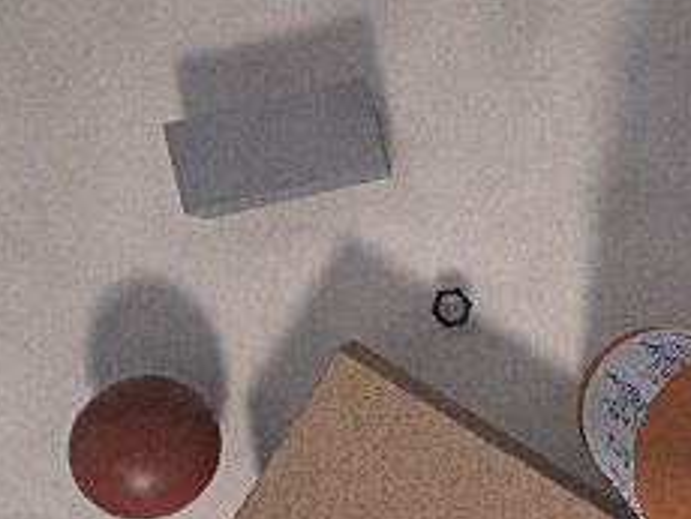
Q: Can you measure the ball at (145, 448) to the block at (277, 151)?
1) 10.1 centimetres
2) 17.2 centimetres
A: 1
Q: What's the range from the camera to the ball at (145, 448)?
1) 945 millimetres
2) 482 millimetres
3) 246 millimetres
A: 3
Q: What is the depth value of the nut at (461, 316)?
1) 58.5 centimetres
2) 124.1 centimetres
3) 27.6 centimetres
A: 3
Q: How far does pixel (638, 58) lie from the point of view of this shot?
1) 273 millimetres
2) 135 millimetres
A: 1
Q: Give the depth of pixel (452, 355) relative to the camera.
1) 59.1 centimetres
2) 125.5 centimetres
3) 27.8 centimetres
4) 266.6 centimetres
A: 3
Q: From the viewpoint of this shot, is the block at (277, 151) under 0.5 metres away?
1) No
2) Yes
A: 2
